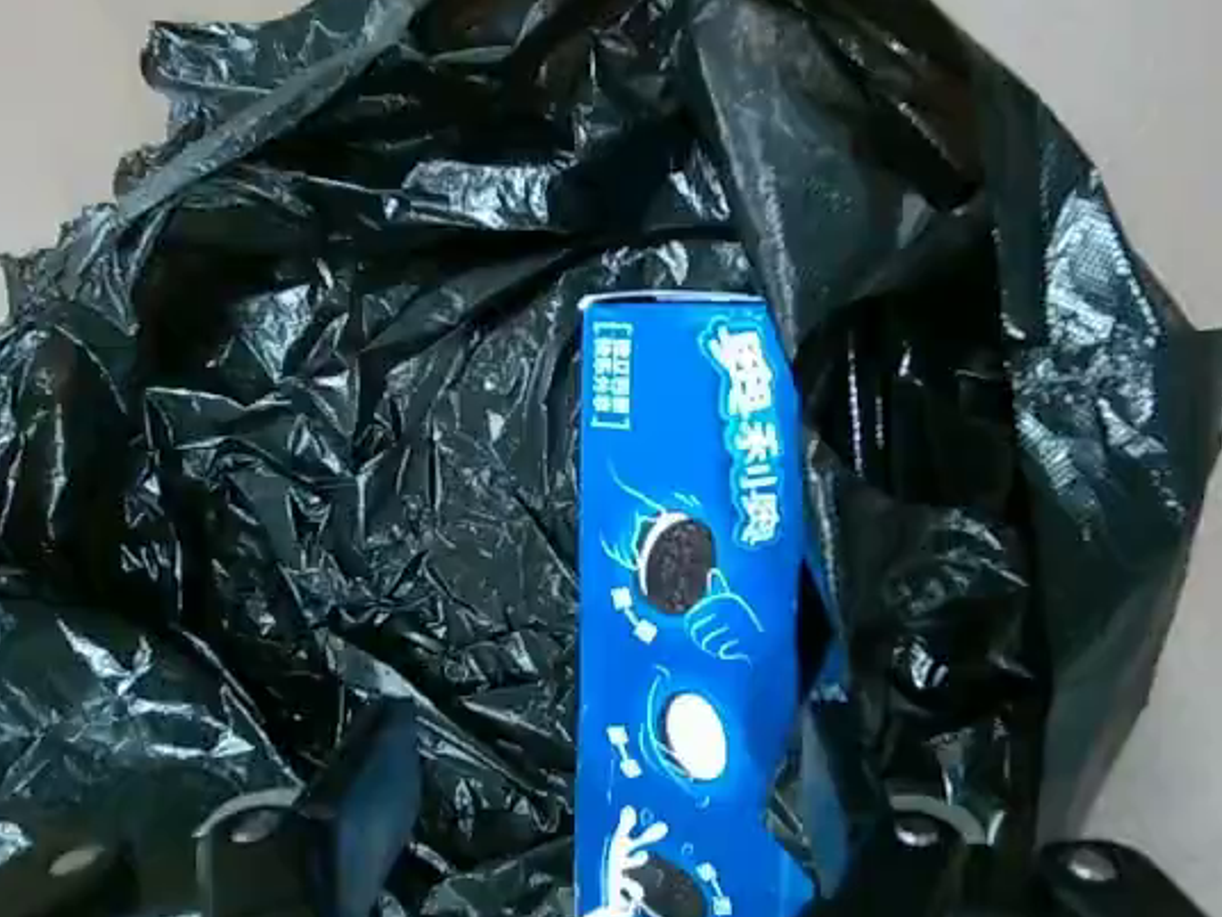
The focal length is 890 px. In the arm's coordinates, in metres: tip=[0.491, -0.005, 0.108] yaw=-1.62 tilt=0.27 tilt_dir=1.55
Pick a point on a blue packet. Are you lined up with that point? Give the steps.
Blue packet: at (689, 886)
Going straight down, the gripper lands at: (682, 639)
Gap right in the picture ≈ 0.001 m
Gap up in the picture ≈ -0.062 m
Picture right, in the arm's axes = (cos(yaw), sin(yaw)) = (cos(-1.62), sin(-1.62)) = (-0.049, -0.999)
Picture up, in the arm's axes = (-sin(yaw), cos(yaw)) = (0.999, -0.049)
Move = gap right × picture right + gap up × picture up = 0.001 × (-0.049, -0.999) + (-0.062) × (0.999, -0.049) = (-0.062, 0.002) m
Goal = tip + move = (0.491, -0.005) + (-0.062, 0.002) = (0.429, -0.003) m
Distance to move = √((-0.062)² + 0.002²) = 0.062 m
Lined up (within 0.02 m)? 0.062 ≥ 0.02, so no
